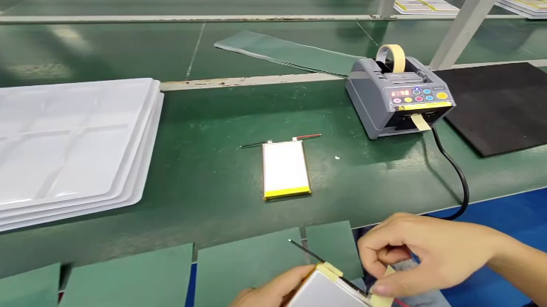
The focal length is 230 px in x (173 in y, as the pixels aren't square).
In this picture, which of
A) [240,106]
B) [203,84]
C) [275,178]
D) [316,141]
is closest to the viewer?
[275,178]

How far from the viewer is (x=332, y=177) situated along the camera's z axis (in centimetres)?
37.3

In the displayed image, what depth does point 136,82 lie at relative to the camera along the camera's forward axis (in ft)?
1.614

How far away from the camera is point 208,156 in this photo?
43.5 cm

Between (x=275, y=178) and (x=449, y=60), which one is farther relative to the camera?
(x=449, y=60)

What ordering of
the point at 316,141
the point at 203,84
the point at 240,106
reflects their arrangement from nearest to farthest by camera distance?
the point at 316,141 < the point at 240,106 < the point at 203,84

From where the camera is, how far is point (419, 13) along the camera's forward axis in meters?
0.722

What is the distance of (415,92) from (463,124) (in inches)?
7.73

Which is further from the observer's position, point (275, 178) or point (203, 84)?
point (203, 84)

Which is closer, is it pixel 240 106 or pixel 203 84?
pixel 240 106

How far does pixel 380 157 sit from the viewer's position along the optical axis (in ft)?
1.251

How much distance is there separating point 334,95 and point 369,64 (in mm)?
153

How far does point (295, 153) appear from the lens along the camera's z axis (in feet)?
1.290

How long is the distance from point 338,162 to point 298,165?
0.068 m

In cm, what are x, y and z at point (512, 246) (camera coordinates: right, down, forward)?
(21.0, 11.4, 17.8)

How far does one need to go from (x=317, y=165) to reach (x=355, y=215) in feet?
0.377

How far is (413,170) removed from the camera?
1.186ft

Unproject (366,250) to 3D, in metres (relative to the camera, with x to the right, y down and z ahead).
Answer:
(0.083, 0.115, 0.215)

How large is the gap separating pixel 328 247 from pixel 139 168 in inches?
12.23

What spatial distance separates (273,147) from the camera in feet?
1.324

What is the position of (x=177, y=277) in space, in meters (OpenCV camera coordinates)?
(-0.099, 0.183, 0.344)

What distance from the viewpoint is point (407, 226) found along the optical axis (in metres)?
0.200

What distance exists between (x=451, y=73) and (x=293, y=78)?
430mm
